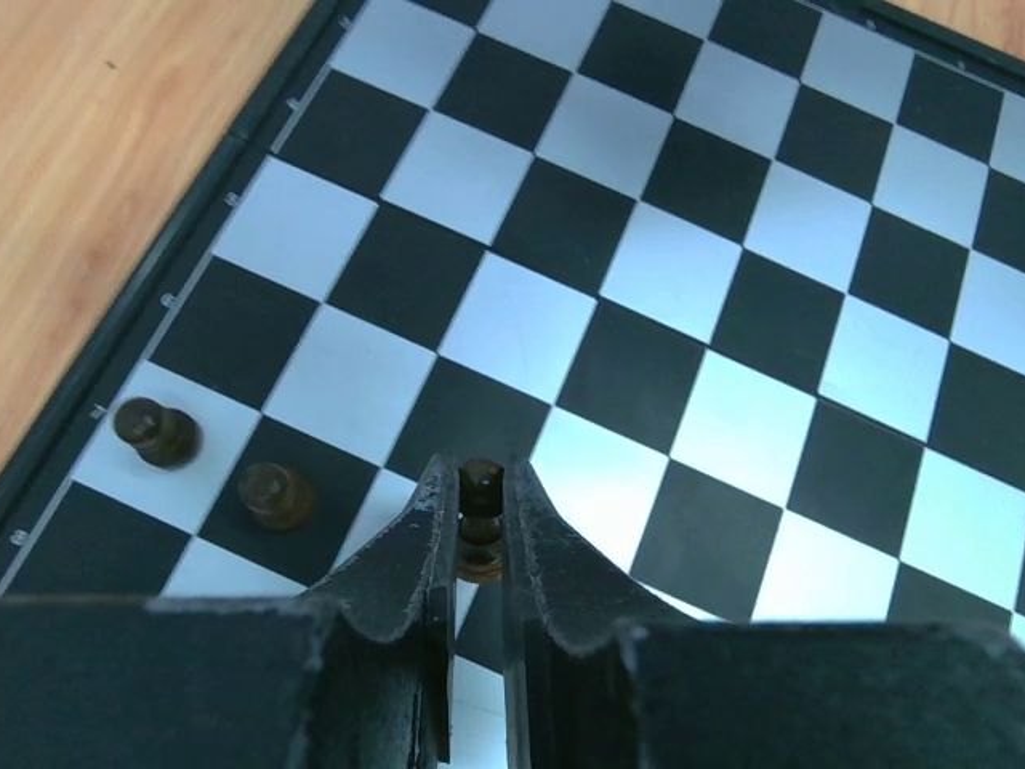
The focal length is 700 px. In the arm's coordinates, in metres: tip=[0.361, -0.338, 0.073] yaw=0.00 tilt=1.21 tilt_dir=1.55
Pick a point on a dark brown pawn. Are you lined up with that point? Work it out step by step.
Dark brown pawn: at (482, 516)
Where the gripper would land if lowered vertically: (477, 501)
Offset right in the image ≈ -0.001 m
Offset up in the image ≈ -0.011 m
Image right, in the arm's axes = (cos(yaw), sin(yaw)) = (cos(0.00), sin(0.00)) = (1.000, 0.000)
Image up, in the arm's axes = (-sin(yaw), cos(yaw)) = (0.000, 1.000)
Move = offset right · image right + offset up · image up = -0.001 · (1.000, 0.000) + (-0.011) · (0.000, 1.000) = (-0.001, -0.011) m
New position = tip + move = (0.361, -0.338) + (-0.001, -0.011) = (0.360, -0.349) m
Distance to move = √((-0.001)² + (-0.011)²) = 0.011 m
Lined up (within 0.02 m)? 0.011 < 0.02, so yes
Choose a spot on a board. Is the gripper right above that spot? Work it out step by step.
Board: at (761, 321)
Where the gripper would land if lowered vertically: (477, 501)
Offset right in the image ≈ 0.086 m
Offset up in the image ≈ 0.056 m
Image right, in the arm's axes = (cos(yaw), sin(yaw)) = (cos(0.00), sin(0.00)) = (1.000, 0.000)
Image up, in the arm's axes = (-sin(yaw), cos(yaw)) = (0.000, 1.000)
Move = offset right · image right + offset up · image up = 0.086 · (1.000, 0.000) + 0.056 · (0.000, 1.000) = (0.086, 0.056) m
New position = tip + move = (0.361, -0.338) + (0.086, 0.056) = (0.447, -0.282) m
Distance to move = √(0.086² + 0.056²) = 0.103 m
Lined up (within 0.02 m)? 0.103 ≥ 0.02, so no
